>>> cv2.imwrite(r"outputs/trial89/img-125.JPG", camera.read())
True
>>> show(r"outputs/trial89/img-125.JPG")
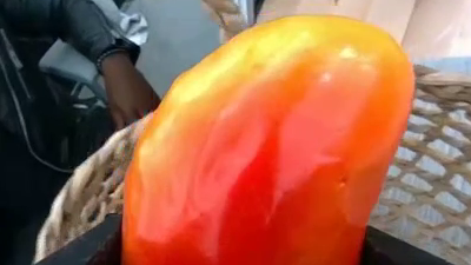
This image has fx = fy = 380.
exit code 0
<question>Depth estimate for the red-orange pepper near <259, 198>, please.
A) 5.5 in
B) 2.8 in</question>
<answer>B) 2.8 in</answer>
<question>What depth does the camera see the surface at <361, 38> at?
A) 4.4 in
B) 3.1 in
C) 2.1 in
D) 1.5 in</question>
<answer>B) 3.1 in</answer>
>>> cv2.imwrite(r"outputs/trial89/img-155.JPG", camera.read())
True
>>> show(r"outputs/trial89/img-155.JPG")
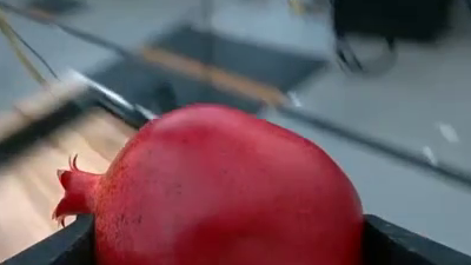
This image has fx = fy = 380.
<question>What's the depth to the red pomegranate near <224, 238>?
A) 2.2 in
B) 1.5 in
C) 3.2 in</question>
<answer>C) 3.2 in</answer>
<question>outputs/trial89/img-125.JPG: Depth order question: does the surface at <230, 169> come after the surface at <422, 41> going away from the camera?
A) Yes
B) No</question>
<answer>B) No</answer>
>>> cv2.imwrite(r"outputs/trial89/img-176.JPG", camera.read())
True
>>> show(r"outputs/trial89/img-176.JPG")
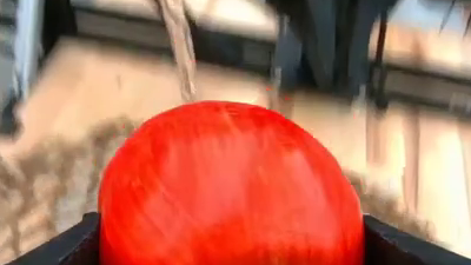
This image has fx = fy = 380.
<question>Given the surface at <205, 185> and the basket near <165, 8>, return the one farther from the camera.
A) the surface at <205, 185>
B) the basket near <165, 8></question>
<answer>B) the basket near <165, 8></answer>
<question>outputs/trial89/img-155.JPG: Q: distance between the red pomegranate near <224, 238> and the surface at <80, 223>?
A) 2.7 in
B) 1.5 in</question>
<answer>B) 1.5 in</answer>
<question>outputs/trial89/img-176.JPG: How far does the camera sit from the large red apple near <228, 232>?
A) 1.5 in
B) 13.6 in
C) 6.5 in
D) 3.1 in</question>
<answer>D) 3.1 in</answer>
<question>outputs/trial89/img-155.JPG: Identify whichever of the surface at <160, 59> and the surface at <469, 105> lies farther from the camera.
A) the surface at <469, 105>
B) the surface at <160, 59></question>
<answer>B) the surface at <160, 59></answer>
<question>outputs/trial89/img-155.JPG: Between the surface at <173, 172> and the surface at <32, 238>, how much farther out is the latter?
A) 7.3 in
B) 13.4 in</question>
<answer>B) 13.4 in</answer>
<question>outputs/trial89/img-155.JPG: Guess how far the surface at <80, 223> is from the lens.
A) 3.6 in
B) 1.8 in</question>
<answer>A) 3.6 in</answer>
